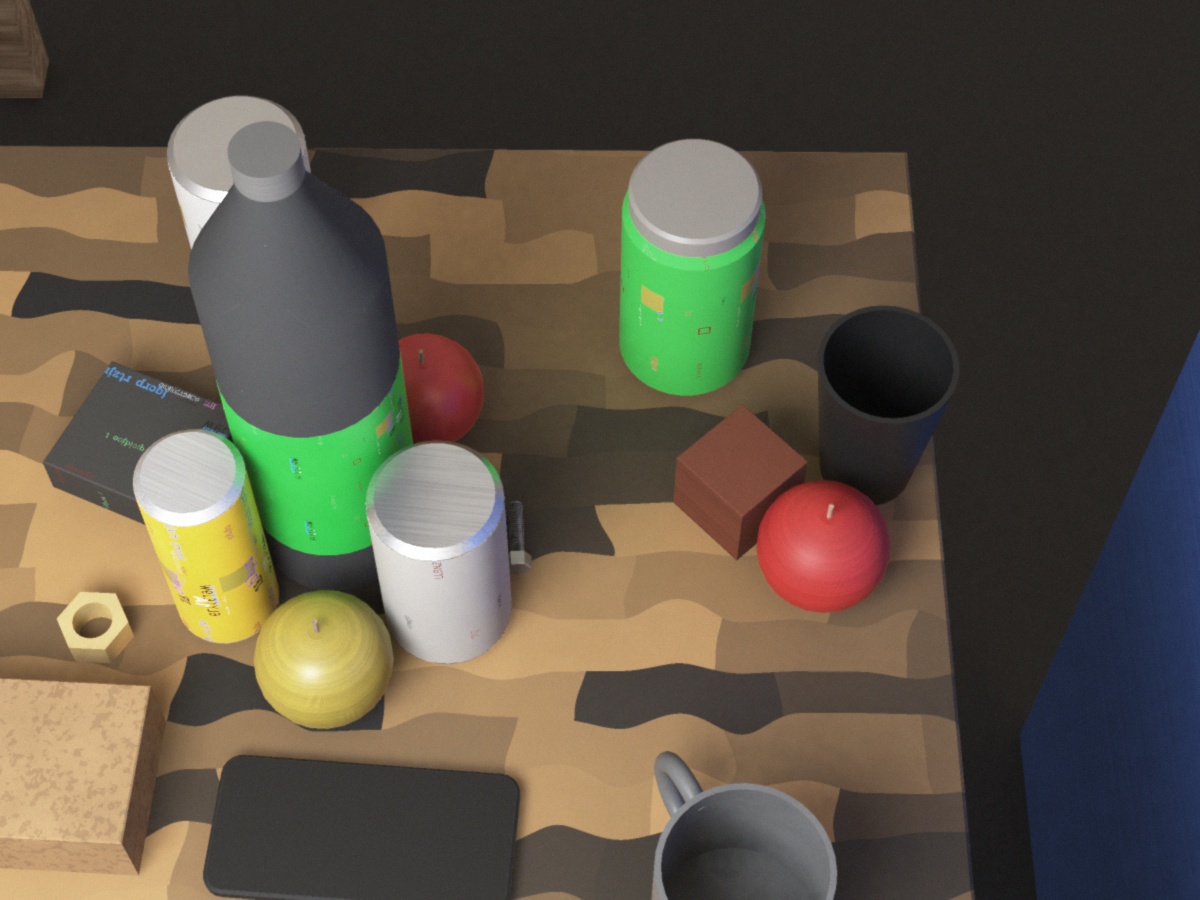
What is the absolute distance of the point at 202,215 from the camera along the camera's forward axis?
111.6 cm

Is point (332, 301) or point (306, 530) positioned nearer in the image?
point (332, 301)

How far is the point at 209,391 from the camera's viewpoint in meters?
1.165

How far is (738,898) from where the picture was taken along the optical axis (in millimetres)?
1010

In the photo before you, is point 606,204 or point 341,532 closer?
point 341,532

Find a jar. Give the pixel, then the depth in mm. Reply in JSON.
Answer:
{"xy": [690, 266], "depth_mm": 1056}

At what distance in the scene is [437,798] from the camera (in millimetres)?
1032

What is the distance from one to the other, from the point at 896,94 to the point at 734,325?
1.415 meters

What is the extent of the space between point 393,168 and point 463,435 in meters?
0.206

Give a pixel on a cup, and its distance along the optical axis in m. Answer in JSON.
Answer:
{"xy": [882, 383], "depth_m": 1.117}

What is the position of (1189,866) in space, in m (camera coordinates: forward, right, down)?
(1.451, 0.411, 0.290)

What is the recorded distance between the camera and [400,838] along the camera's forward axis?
1021 millimetres

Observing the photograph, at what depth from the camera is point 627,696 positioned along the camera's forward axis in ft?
3.509

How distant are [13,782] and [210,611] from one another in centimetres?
12.6

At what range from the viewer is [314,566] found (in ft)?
3.539

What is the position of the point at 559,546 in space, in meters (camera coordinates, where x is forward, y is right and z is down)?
(1.115, -0.022, 0.052)

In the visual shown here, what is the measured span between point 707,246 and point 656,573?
0.180 metres

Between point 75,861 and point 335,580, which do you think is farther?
point 335,580

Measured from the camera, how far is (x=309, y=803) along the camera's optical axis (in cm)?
103.0
